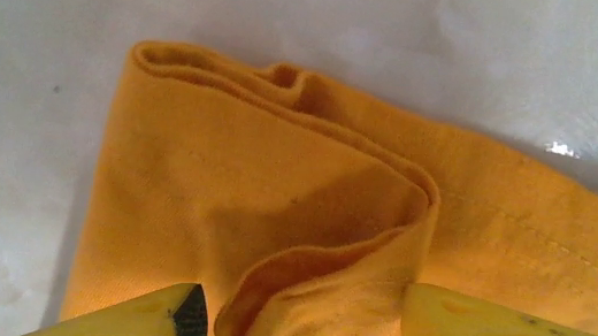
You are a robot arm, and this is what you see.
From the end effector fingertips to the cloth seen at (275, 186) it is 3 cm.
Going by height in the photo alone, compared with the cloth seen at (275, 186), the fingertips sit lower.
